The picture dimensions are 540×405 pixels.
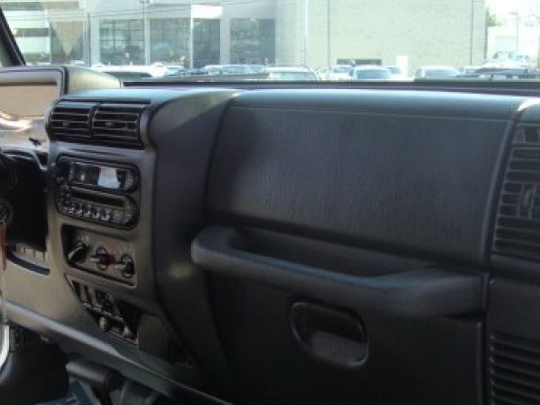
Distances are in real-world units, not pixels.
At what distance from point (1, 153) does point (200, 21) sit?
2.75 ft

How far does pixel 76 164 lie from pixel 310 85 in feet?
2.21

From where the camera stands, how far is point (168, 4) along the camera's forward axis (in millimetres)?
2676

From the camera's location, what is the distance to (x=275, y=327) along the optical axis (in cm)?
165

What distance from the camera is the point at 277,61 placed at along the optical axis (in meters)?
2.32

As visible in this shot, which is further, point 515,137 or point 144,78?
point 144,78

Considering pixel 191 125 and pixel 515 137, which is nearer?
pixel 515 137

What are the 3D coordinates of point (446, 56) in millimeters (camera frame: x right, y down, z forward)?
(399, -329, 1925)

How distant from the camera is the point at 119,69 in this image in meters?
2.61

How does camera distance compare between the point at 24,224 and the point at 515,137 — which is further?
the point at 24,224

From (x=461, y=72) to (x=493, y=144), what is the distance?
2.16 ft

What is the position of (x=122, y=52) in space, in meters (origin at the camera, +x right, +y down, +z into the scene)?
(-0.49, -0.49, 2.71)

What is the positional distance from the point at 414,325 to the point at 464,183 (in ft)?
0.87

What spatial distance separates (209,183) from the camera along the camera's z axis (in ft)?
5.59

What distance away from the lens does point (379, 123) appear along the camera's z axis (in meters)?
1.42

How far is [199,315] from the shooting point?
176 centimetres

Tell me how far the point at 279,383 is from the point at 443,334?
49cm

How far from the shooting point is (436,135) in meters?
1.33

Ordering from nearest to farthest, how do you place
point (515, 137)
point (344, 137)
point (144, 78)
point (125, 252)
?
point (515, 137)
point (344, 137)
point (125, 252)
point (144, 78)

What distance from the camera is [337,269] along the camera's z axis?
58.5 inches

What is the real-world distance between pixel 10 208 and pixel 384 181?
1019mm

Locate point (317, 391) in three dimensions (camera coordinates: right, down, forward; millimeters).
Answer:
(95, 378, 1642)

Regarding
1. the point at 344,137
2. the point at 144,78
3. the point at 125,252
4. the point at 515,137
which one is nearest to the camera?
the point at 515,137
